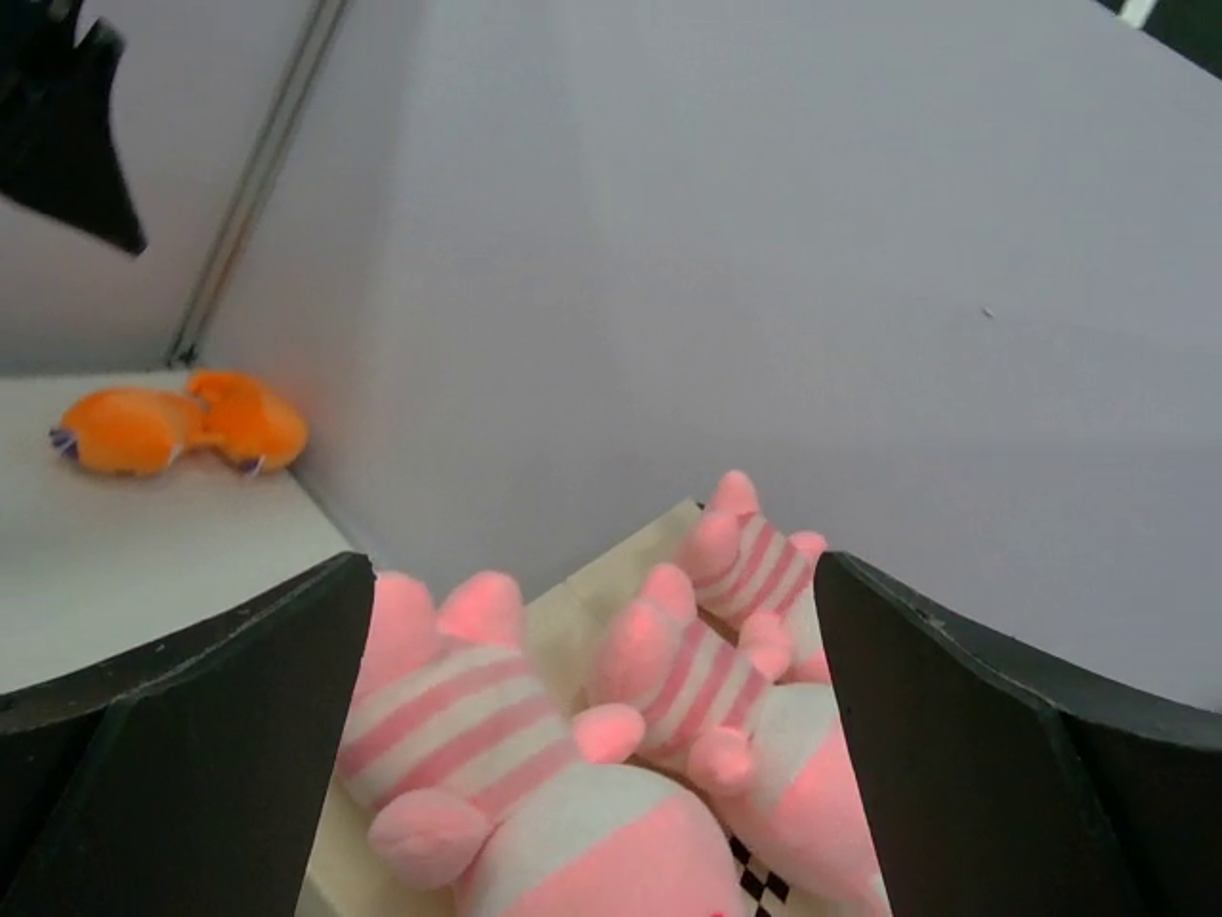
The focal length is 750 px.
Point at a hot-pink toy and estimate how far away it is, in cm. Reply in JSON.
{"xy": [503, 801], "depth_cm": 23.5}
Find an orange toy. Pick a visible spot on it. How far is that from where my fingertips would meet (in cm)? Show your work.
Where the fingertips would meet: at (591, 566), depth ≈ 14.9 cm
Orange toy: at (121, 430), depth ≈ 80.5 cm
Ahead = object depth − fingertip depth = 80.5 − 14.9 = 65.6 cm
Right of the fingertips ≈ -52.8 cm
Down from the fingertips ≈ -5.7 cm
Straight-line distance = √(ahead² + right² + down²) = √(65.6² + (-52.8)² + (-5.7)²) = 84.4 cm
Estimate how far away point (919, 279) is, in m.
0.675
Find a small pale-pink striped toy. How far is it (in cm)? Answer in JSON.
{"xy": [753, 572], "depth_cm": 48.6}
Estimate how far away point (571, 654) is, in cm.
40.1
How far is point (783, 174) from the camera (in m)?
0.713
